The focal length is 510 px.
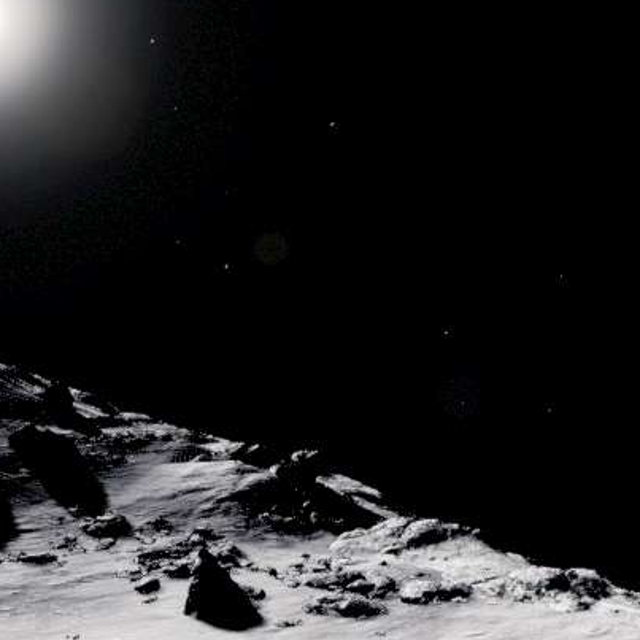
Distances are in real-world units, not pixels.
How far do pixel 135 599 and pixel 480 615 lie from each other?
49.0 ft

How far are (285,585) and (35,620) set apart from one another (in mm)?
10121

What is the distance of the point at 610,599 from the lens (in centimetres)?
2025

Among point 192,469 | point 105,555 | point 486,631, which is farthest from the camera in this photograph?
point 192,469

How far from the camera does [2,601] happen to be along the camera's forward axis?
918 inches

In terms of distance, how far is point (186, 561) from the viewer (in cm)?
2703

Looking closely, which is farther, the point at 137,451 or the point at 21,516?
the point at 137,451

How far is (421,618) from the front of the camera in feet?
62.4

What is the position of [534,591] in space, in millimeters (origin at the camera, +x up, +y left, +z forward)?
(-12013, -9400, 21559)

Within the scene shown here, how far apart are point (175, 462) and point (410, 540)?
2489 cm

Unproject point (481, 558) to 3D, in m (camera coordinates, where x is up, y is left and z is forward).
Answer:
(-13.89, -9.37, 28.54)

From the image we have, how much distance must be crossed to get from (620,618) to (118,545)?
26.3 metres

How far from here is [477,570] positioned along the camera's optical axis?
25.2 metres

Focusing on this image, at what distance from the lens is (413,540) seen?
31916 mm

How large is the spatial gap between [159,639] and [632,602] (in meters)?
18.4

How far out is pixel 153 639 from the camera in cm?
1833

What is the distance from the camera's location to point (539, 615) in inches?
753

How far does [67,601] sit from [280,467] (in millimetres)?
21640

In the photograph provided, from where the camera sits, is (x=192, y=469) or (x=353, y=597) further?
(x=192, y=469)

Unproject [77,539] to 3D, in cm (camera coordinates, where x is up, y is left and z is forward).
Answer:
(-1339, 1436, 3151)

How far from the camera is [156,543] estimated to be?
99.3 ft

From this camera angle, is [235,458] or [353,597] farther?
[235,458]

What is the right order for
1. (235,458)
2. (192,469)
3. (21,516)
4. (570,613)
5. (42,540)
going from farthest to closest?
(235,458) > (192,469) > (21,516) > (42,540) > (570,613)
